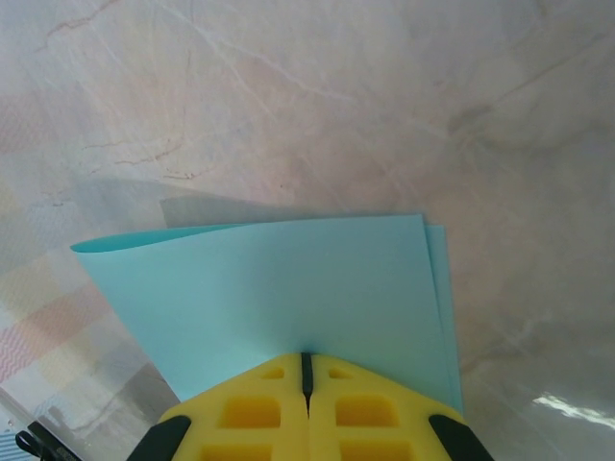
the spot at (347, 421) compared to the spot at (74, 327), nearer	spot at (347, 421)
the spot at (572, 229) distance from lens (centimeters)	4.8
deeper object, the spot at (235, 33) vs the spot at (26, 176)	spot at (26, 176)
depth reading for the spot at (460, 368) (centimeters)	6.9
